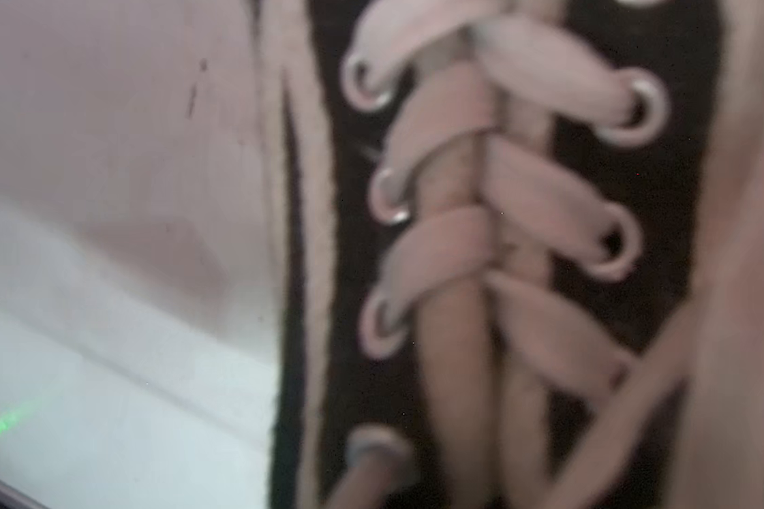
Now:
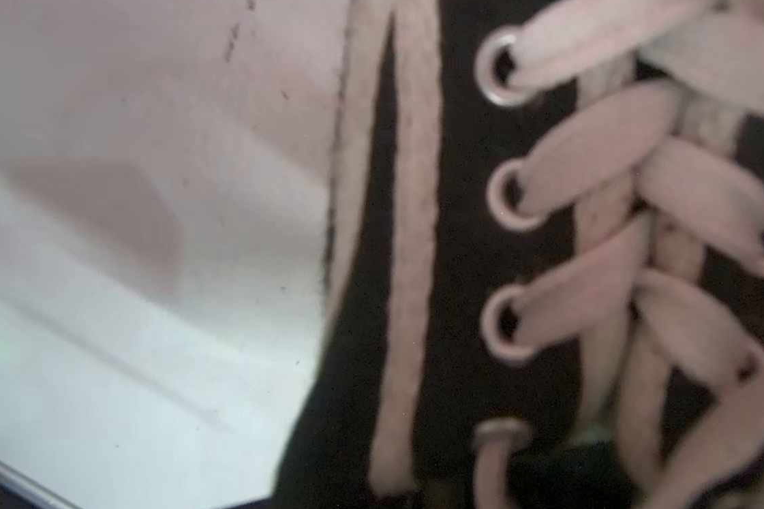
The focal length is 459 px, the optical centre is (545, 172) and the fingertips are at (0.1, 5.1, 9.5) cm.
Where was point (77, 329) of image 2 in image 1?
[138, 370]
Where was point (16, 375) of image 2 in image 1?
[71, 419]
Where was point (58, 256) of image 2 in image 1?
[125, 302]
